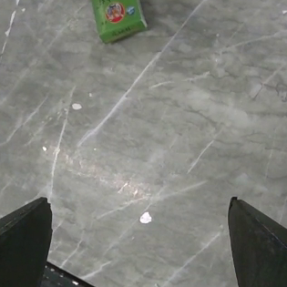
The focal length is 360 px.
From the lens, the table at (263, 127) is about 25.6 centimetres away.
The distance between the lens and the spot at (159, 144) is 27.8 centimetres.
The segment joining the spot at (23, 85) and the table at (263, 127) has a length of 20.1 centimetres.
The vector from the spot at (159, 144) to the spot at (260, 194) has a length of 8.4 centimetres.
The spot at (254, 278) lies at roughly 10.7 centimetres from the camera.
The spot at (14, 90) and the spot at (47, 57) are 4.2 centimetres apart.
The camera sees the spot at (260, 194) at a depth of 25.6 centimetres.
The photo places the spot at (36, 60) at a depth of 30.8 centimetres.
